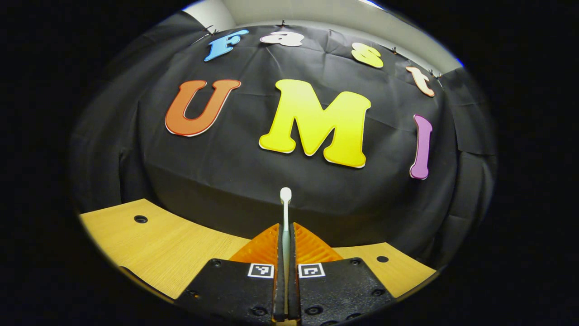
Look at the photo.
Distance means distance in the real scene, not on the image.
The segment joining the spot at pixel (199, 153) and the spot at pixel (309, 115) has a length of 0.357 meters.
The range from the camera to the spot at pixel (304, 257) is 0.080 meters.
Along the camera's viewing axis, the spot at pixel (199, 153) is 0.372 meters out.
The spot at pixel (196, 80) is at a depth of 0.393 meters.
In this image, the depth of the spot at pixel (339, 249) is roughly 0.390 meters.
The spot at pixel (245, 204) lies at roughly 0.371 meters from the camera.
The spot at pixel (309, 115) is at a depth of 0.413 meters.
